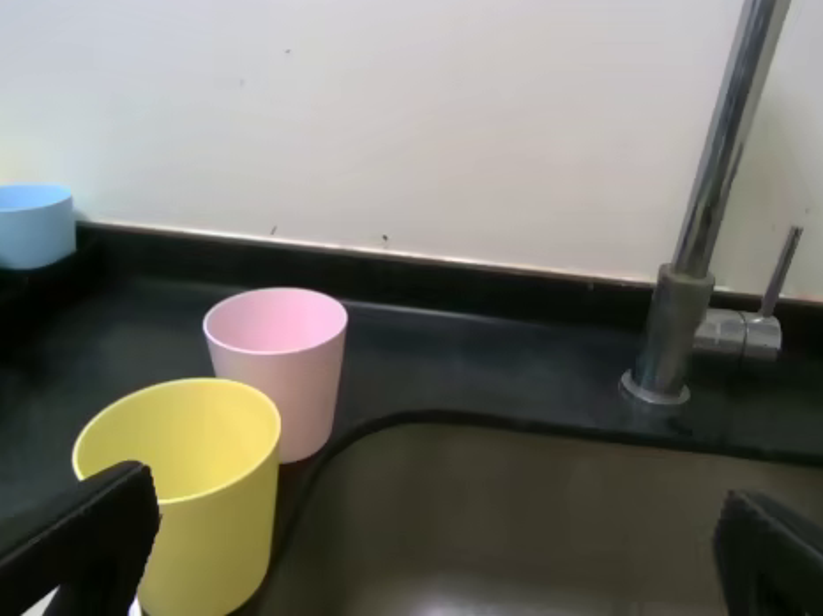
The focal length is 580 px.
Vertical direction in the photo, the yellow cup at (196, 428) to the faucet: up.
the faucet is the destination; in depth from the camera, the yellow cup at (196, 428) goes farther
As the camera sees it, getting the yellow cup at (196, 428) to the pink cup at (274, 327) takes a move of 1.5 centimetres right, 4.3 centimetres up and 7.4 centimetres forward.
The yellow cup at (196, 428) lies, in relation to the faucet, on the left side of it in the image.
